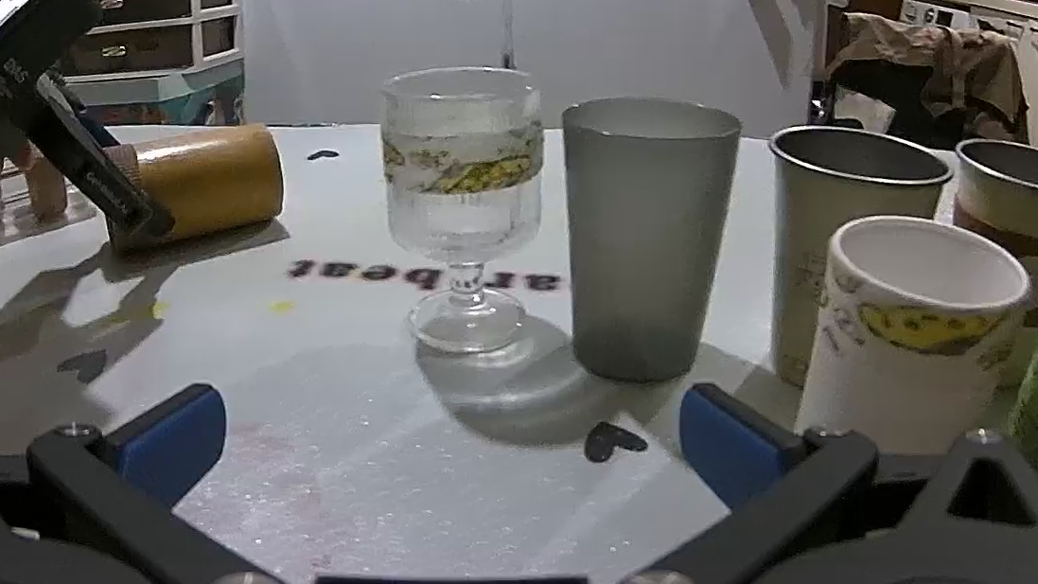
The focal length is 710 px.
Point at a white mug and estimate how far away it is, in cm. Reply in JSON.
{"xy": [923, 303], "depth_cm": 14.6}
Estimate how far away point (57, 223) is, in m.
0.502
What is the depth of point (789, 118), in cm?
121.2
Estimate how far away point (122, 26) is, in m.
1.167
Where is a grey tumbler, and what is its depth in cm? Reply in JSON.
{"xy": [644, 167], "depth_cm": 25.8}
